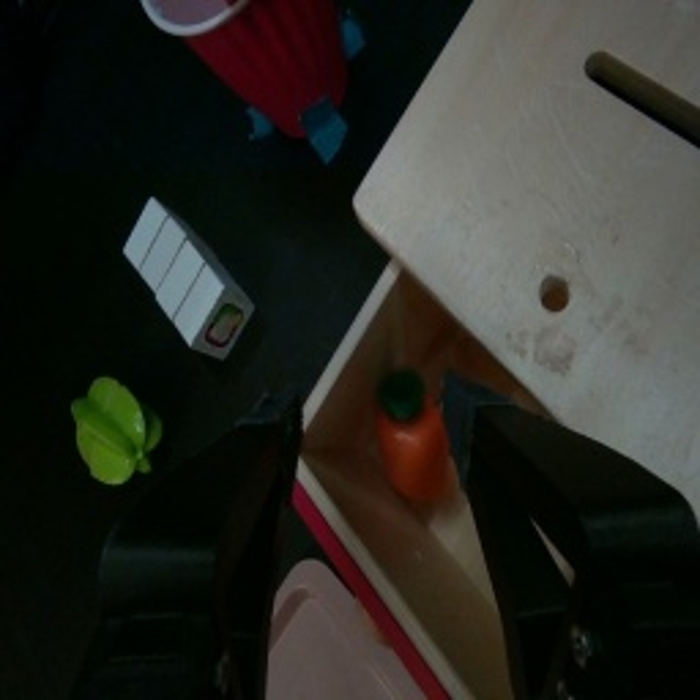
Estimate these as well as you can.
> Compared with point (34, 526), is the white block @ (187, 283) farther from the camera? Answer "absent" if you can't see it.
No
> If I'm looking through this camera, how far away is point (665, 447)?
Around 0.117m.
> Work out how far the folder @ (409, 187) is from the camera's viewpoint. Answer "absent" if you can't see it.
absent
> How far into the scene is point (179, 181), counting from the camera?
I'd estimate 0.342m.
